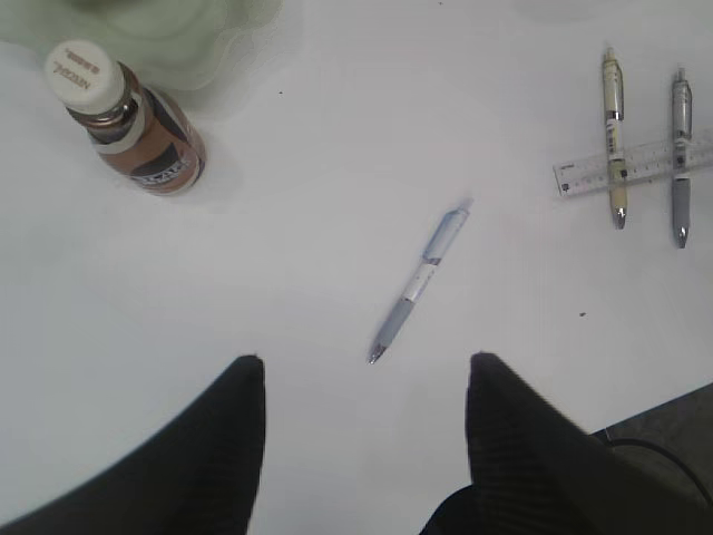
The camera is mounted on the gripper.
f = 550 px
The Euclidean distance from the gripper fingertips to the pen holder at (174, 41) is 386 mm.
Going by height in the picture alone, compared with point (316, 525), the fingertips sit higher.
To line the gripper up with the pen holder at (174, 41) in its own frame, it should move 145 mm to the left and 70 mm up.
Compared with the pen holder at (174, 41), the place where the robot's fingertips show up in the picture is lower.
